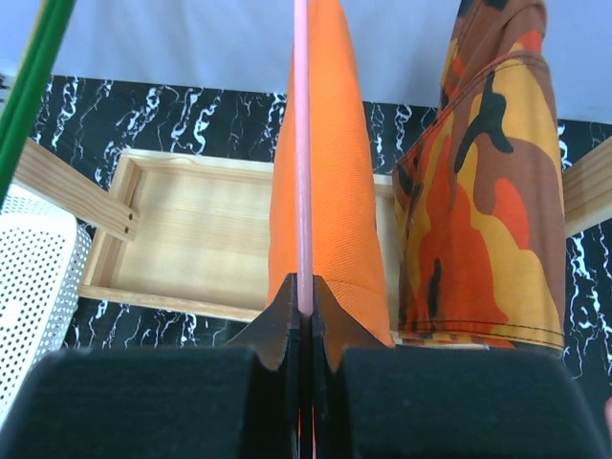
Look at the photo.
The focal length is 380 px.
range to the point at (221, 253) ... 58.0cm.
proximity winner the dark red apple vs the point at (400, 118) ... No dark red apple in view.
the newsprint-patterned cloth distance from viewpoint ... No newsprint-patterned cloth visible.
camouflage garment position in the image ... (488, 191)
